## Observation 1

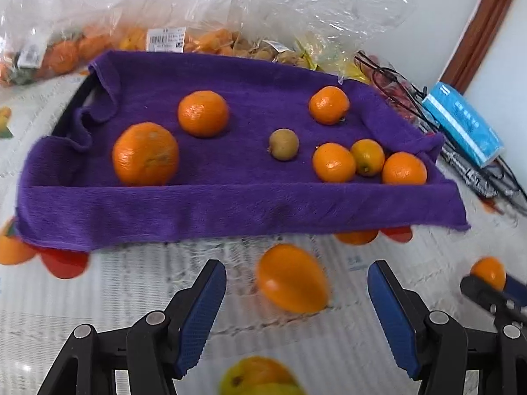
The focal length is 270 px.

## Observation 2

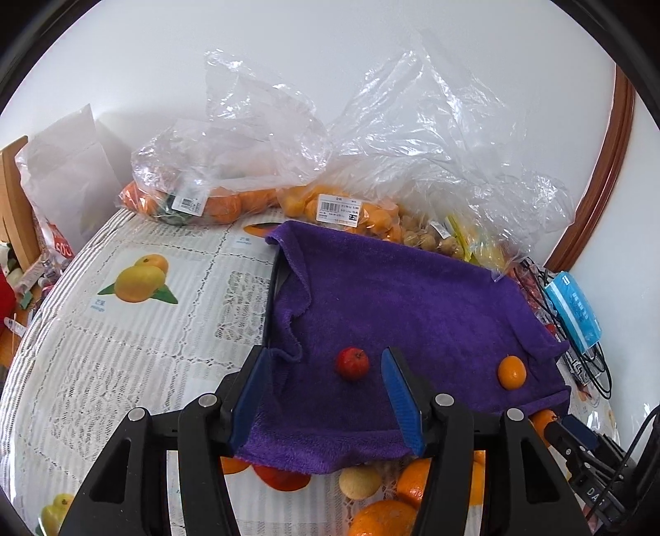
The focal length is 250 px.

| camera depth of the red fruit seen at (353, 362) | 17.0 centimeters |
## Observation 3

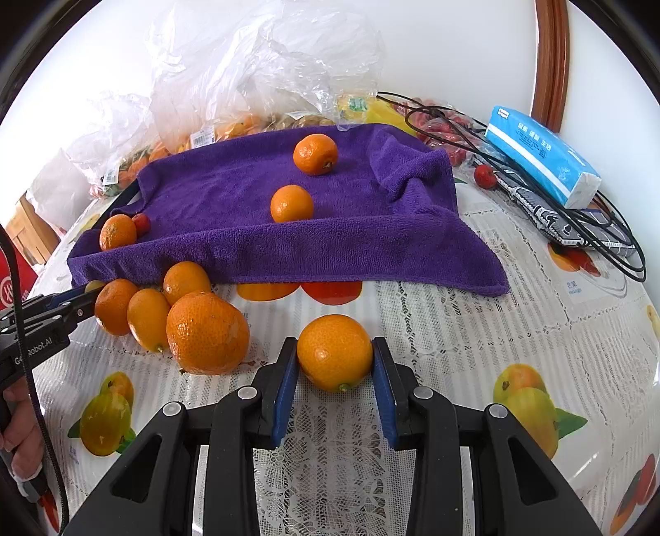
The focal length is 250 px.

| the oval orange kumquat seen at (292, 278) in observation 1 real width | 4.3 centimeters |
